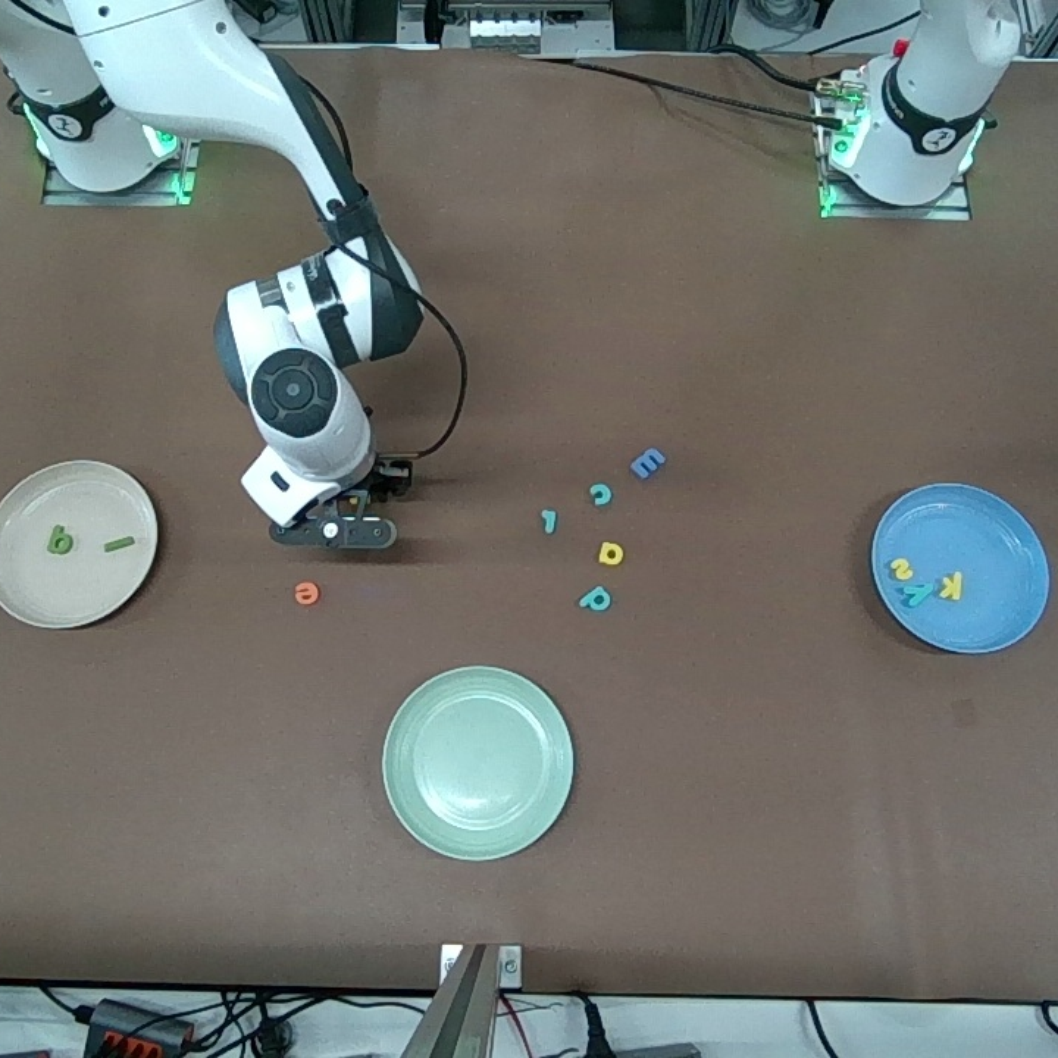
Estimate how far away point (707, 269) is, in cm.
123.1
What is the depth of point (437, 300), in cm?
121.7
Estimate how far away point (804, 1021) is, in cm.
95.3
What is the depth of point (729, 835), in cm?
100.5
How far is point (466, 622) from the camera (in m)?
1.082
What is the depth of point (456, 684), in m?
1.047
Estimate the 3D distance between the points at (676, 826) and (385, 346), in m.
0.579
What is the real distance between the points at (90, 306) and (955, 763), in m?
1.158
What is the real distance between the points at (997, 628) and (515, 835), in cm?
58.3
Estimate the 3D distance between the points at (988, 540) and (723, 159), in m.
0.600
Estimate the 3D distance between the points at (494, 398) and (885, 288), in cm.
51.8
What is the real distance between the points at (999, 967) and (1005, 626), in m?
0.354
